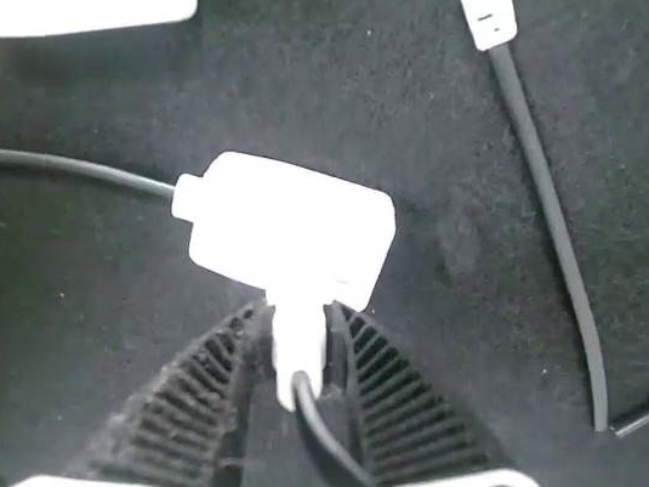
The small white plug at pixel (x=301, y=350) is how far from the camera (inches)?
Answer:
The z-distance from the camera to the small white plug at pixel (x=301, y=350) is 4.6 inches.
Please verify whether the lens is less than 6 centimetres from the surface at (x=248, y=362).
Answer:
nope
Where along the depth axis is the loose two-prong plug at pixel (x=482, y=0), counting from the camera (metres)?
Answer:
In this image, the depth of the loose two-prong plug at pixel (x=482, y=0) is roughly 0.127 metres.
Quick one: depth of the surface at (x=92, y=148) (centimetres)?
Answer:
In camera coordinates, the surface at (x=92, y=148) has a depth of 14.7 centimetres.
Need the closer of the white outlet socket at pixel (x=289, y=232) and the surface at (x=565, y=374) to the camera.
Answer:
Comparing the white outlet socket at pixel (x=289, y=232) with the surface at (x=565, y=374), the nearer to the camera is the white outlet socket at pixel (x=289, y=232).
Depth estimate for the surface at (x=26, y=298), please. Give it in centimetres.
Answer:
Seen from the camera, the surface at (x=26, y=298) lies at a depth of 16.6 centimetres.
